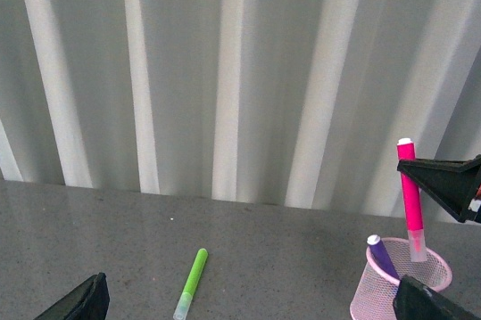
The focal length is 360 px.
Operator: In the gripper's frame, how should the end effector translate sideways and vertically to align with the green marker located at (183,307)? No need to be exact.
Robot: 5 centimeters left, then 26 centimeters down.
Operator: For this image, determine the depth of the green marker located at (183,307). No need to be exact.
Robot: 45 centimeters.
